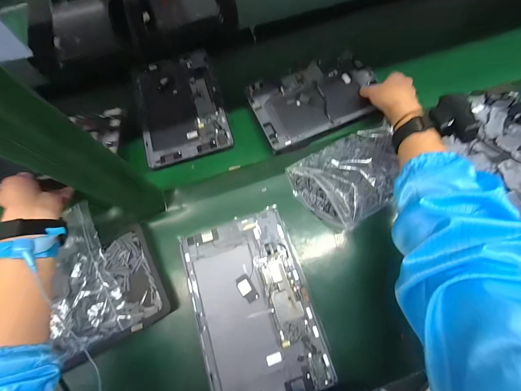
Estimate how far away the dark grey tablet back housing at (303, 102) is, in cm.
45.5
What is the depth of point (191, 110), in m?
0.47
